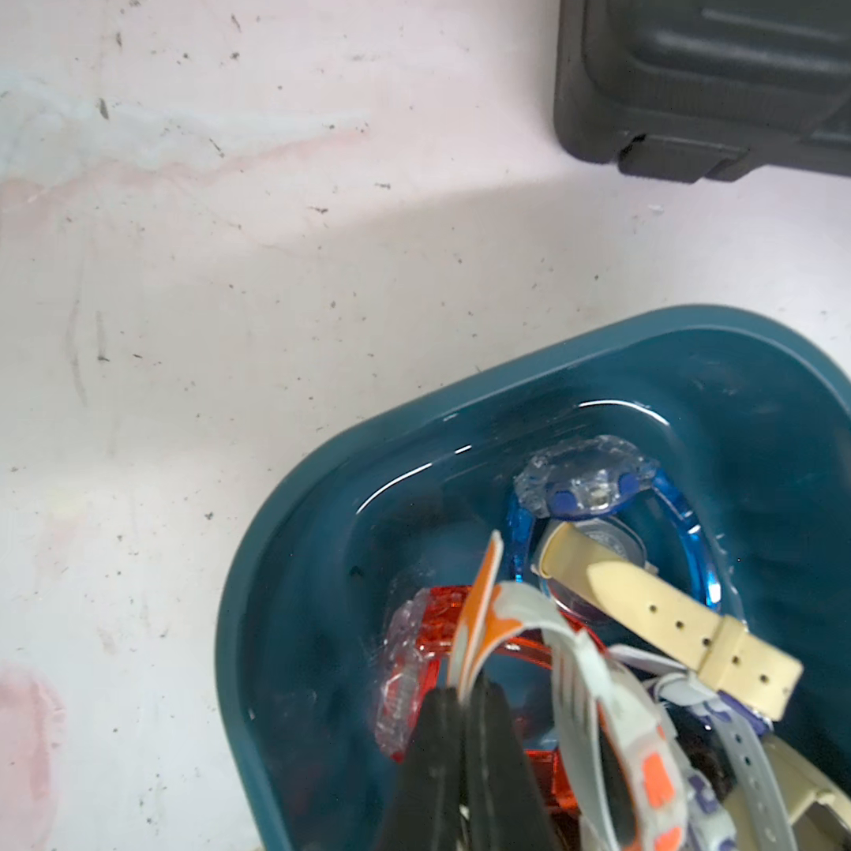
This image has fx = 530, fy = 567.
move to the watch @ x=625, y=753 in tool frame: Right 30 mm; down 6 mm; back 2 mm.
